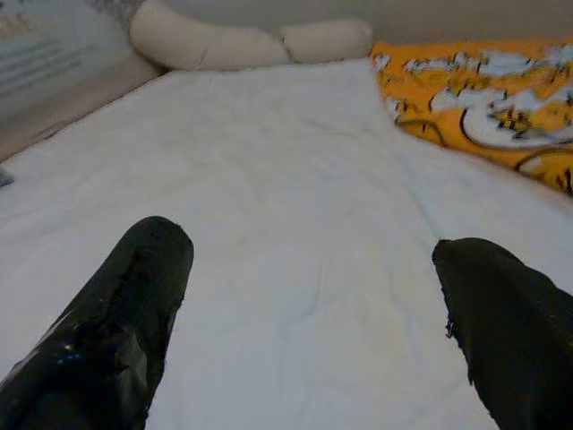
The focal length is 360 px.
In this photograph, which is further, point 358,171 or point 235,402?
point 358,171

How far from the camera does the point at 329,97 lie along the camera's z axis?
82.2 centimetres

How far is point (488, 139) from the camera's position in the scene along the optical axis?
19.96 inches

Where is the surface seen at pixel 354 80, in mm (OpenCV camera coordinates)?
(171, -326, 897)

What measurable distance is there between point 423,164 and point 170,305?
512mm

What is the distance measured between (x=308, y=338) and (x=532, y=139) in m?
0.392

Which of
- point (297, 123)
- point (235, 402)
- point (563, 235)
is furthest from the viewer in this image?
point (297, 123)

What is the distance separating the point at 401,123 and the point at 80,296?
25.57 inches

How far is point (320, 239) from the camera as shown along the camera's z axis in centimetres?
41.9

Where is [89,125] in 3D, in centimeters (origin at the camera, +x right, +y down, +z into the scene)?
(-46.7, -20.4, 85.9)

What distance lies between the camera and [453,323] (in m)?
0.095

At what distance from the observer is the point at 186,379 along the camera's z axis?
0.966 ft

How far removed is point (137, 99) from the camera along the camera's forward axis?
3.237ft

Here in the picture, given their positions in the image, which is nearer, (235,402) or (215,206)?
(235,402)

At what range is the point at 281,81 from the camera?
95.8cm

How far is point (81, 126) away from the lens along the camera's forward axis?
85.9 cm

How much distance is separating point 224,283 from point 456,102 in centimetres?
56.1

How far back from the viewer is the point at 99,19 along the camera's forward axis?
3.322ft

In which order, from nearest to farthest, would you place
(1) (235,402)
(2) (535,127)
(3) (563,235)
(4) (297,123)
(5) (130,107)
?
(1) (235,402)
(3) (563,235)
(2) (535,127)
(4) (297,123)
(5) (130,107)

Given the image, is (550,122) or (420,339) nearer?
(420,339)

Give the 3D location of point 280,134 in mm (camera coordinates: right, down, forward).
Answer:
(-10, -145, 684)

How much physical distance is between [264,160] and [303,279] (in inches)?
11.18

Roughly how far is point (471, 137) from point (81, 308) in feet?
1.872
